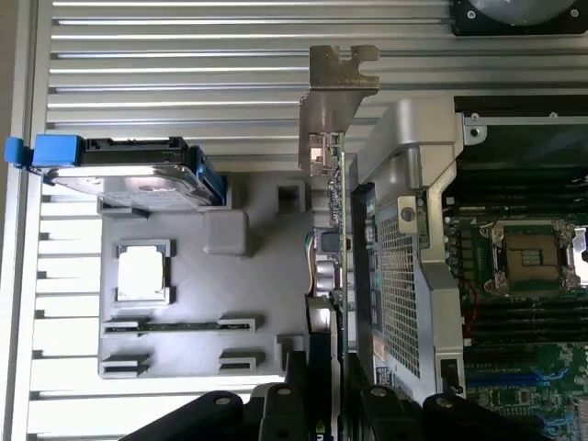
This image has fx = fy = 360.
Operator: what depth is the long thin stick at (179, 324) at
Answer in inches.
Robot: about 14.0 inches
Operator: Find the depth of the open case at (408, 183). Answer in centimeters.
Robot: about 23.1 centimeters
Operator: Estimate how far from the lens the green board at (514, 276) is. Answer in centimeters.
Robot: about 36.0 centimeters
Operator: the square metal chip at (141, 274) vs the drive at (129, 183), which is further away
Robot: the square metal chip
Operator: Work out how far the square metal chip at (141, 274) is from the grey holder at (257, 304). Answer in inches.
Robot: about 4.7 inches
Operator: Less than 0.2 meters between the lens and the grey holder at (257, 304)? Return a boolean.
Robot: false
